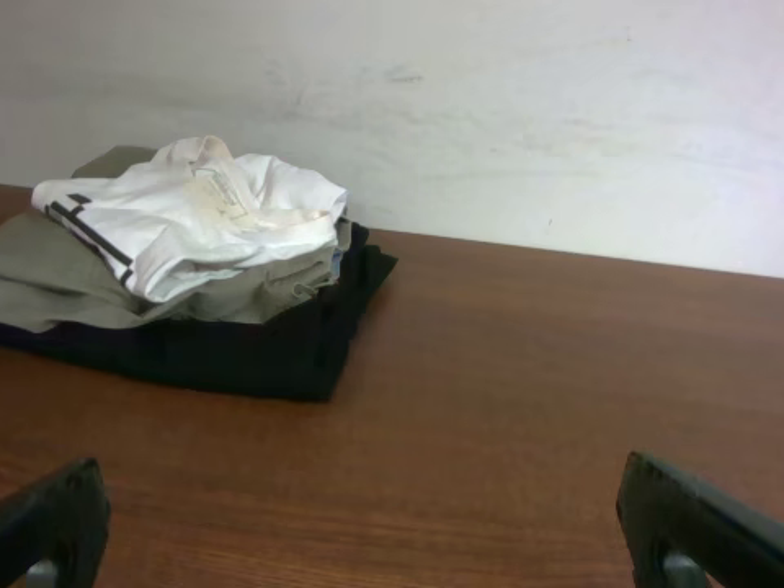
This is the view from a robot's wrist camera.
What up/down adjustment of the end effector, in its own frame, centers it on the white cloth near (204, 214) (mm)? down: 60mm
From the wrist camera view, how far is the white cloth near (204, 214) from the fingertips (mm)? 379mm
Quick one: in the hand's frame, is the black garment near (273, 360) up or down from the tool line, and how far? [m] down: 0.122m
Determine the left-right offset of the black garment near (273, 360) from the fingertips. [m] left: 0.062m
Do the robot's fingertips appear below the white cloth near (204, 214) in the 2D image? yes
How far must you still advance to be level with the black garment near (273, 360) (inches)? 9.0in
